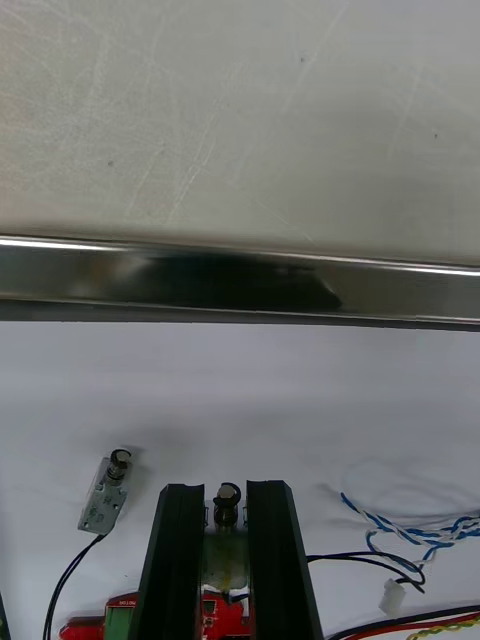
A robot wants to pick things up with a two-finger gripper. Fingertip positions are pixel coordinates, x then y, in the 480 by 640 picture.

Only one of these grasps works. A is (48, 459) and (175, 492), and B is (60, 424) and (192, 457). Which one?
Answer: A

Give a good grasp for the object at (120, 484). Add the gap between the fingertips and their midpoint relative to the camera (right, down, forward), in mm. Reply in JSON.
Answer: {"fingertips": [[58, 469], [160, 497]], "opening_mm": 33, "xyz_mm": [-38, 55, 123]}

